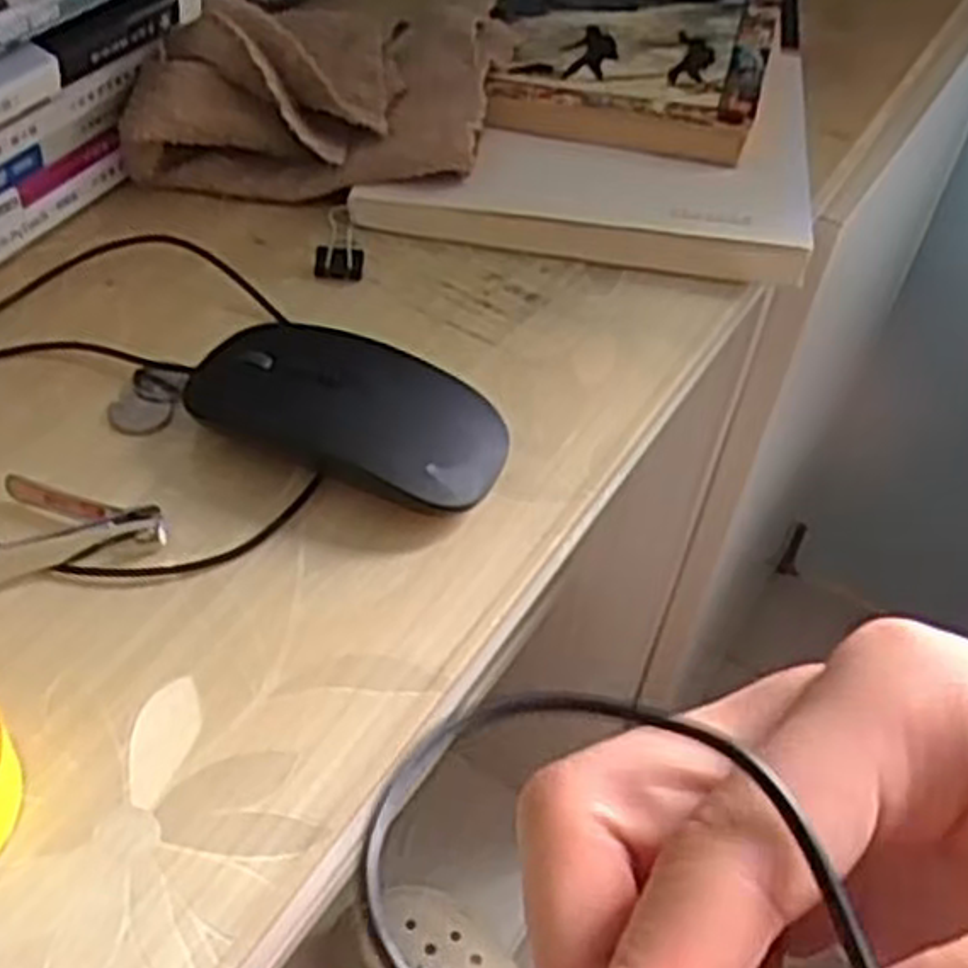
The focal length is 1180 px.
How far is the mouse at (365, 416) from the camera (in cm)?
40.1
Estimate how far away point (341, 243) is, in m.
0.478
